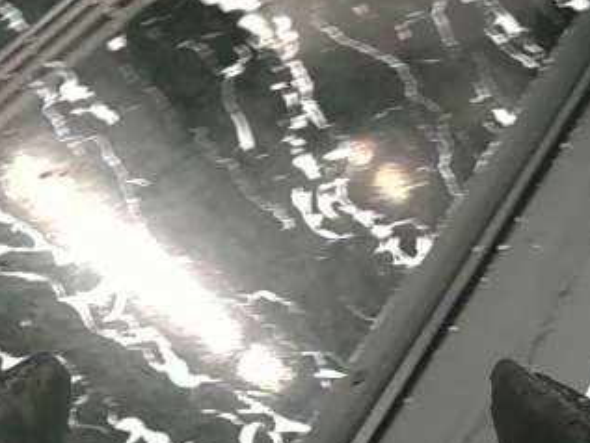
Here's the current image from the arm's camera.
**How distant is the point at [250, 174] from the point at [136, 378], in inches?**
4.5 in.

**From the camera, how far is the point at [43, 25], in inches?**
12.6 in.

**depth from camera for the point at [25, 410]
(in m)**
0.122 m.

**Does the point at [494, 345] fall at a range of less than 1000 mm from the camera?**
Yes.

